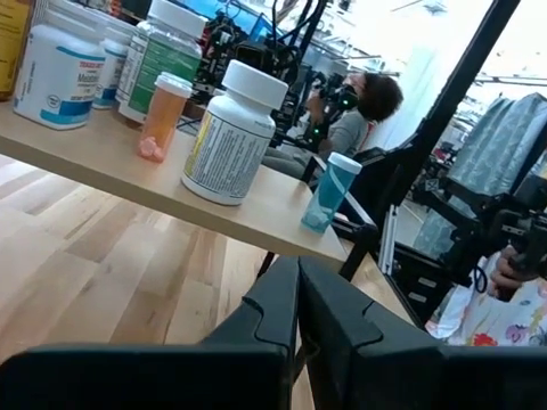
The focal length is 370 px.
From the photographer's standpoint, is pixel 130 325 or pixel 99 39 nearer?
pixel 99 39

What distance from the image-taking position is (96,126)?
0.996 feet

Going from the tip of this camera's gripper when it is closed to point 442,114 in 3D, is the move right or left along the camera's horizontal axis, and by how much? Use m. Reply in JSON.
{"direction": "right", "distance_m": 0.328}

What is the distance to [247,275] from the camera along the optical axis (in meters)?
0.494

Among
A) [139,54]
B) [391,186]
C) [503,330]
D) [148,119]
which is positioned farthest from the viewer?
[503,330]

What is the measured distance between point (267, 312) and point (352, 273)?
211 millimetres

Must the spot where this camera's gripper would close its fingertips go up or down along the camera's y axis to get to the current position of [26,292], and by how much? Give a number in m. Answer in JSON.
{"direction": "down", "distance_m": 0.053}

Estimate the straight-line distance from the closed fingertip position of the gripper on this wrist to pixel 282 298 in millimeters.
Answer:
35

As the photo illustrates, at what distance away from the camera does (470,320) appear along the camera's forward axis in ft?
7.634

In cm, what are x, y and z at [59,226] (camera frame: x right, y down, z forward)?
(-24.0, 2.4, 40.9)

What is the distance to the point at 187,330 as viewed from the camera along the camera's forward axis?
34.7cm

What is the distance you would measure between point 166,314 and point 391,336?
0.329 meters

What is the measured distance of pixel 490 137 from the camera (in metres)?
3.037

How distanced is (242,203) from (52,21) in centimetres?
17.7

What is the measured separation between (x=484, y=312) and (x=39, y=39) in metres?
2.640

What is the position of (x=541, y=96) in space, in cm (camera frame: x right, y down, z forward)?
(193.3, -78.4, 265.8)

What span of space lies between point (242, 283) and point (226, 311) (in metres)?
0.072

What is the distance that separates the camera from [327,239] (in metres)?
0.296

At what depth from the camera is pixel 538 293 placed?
85.18 inches

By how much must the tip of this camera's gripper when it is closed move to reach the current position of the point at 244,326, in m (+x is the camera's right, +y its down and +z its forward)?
(-0.014, 0.001, -0.046)

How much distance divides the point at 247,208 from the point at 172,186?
0.059 m

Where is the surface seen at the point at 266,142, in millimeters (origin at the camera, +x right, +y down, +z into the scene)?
(-5, -44, 261)

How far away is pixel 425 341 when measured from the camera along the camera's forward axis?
61mm

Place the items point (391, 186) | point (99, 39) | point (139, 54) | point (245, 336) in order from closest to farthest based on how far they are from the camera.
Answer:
1. point (245, 336)
2. point (99, 39)
3. point (139, 54)
4. point (391, 186)

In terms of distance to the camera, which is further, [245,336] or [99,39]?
[99,39]

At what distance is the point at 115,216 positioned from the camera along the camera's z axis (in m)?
0.479

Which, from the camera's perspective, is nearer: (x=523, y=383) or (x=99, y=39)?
(x=523, y=383)
